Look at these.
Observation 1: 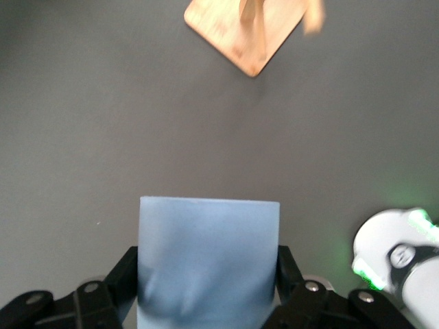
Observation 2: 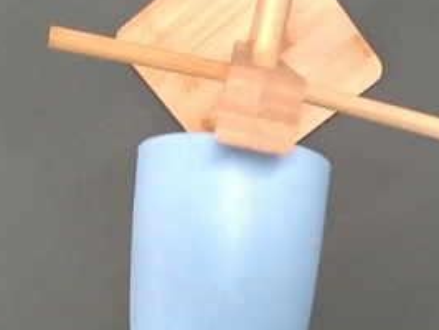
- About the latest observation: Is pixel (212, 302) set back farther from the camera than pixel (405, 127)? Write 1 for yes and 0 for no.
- 0
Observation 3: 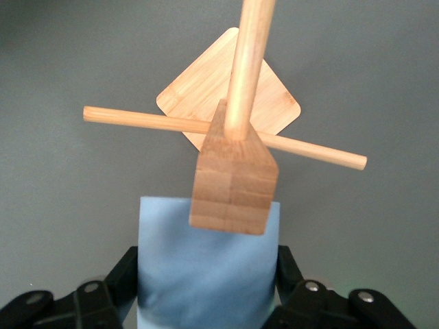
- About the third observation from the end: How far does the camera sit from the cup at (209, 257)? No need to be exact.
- It's roughly 112mm from the lens.
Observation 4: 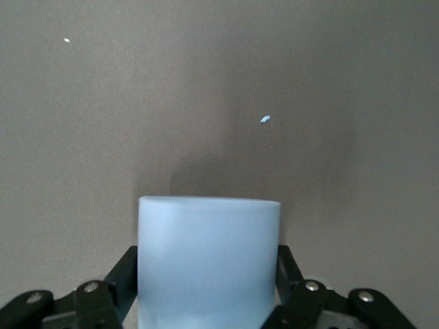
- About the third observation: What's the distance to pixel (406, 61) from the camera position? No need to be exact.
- Pixel (406, 61) sits about 387mm away.
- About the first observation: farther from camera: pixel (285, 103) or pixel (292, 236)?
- My answer is pixel (292, 236).
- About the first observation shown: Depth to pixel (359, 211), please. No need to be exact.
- Its depth is about 566mm.
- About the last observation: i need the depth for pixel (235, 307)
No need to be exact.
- 112mm.
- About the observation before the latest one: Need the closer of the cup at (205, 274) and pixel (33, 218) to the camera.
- The cup at (205, 274).
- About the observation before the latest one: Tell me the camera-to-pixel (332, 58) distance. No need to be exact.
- Roughly 387mm from the viewpoint.
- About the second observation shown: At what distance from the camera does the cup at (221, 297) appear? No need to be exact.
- Roughly 220mm from the viewpoint.
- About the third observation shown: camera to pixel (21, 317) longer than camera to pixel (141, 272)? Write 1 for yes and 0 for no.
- 0
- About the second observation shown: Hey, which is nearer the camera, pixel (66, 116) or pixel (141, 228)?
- Pixel (141, 228) is nearer.
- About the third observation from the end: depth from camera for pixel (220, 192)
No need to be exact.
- Pixel (220, 192) sits about 221mm away.
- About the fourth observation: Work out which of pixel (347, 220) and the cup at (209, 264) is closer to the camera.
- The closer one is the cup at (209, 264).
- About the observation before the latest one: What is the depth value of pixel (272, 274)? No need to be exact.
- That's 128mm.
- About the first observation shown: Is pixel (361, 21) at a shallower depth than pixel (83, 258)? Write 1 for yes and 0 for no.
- 1
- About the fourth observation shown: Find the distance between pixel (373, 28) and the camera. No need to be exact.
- About 207mm from the camera.
